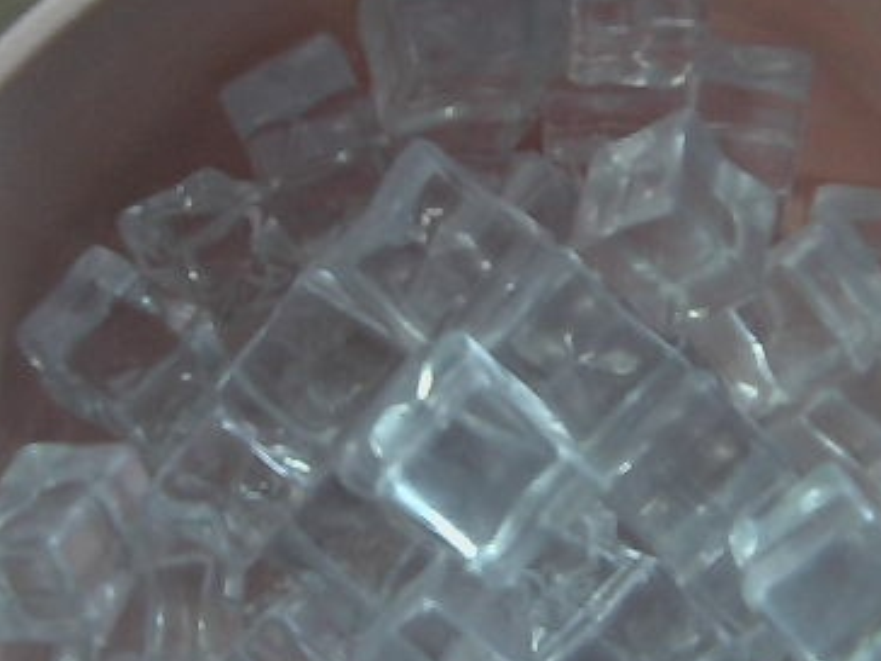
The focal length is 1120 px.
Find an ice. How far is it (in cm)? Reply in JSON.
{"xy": [131, 359], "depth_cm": 17.0}
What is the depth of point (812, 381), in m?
0.173
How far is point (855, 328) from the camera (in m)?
0.173
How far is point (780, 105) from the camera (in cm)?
17.7
